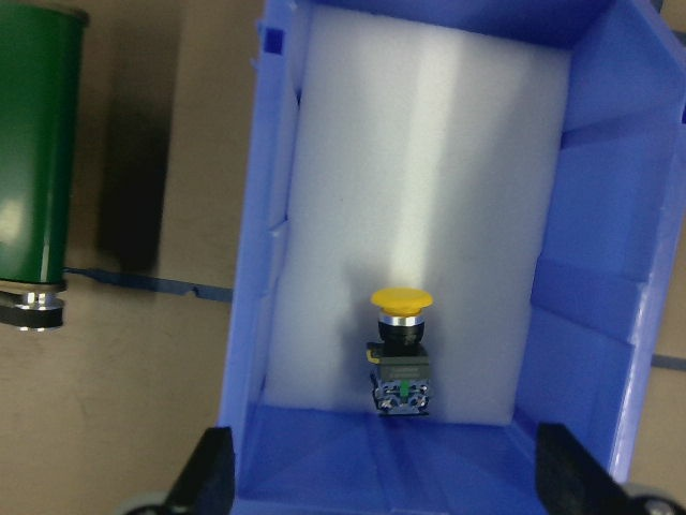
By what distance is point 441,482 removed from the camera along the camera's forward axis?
278 millimetres

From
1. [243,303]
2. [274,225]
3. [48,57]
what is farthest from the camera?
[48,57]

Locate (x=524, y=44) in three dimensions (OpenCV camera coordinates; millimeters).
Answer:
(117, -139, 325)

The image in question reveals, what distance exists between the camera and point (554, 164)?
1.091 ft

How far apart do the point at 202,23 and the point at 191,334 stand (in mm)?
218

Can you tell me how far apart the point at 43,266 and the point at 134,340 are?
9.8cm

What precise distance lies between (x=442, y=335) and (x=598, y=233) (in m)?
0.118

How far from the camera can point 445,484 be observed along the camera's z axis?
27.6 cm

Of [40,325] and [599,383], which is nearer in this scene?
[599,383]

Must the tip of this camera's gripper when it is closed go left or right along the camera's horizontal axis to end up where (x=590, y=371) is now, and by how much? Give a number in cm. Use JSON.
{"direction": "right", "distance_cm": 12.2}

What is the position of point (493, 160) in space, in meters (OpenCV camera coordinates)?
(0.098, -0.064, 0.331)

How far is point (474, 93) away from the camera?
0.326m

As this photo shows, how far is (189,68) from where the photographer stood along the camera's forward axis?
1.122 ft

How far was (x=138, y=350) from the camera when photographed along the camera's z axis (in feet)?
1.192

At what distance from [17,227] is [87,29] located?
0.149 meters

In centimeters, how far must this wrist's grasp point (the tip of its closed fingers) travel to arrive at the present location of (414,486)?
13.2

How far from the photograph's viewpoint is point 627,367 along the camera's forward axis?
0.807 ft

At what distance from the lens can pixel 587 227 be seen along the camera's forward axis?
29.1 cm

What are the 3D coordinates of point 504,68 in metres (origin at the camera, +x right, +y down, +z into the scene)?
(0.104, -0.124, 0.326)

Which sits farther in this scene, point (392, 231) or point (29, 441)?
point (29, 441)

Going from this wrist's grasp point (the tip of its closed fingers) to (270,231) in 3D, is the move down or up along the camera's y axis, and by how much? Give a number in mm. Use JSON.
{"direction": "up", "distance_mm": 69}

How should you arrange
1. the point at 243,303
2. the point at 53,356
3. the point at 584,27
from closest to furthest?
the point at 243,303 → the point at 584,27 → the point at 53,356

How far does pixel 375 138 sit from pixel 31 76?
0.200m

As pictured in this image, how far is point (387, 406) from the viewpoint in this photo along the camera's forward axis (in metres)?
0.314

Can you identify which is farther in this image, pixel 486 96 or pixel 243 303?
pixel 486 96

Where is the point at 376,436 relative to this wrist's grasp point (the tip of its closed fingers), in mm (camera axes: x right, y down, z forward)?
(8, 56, 157)

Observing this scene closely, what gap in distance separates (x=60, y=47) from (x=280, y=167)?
14.6cm
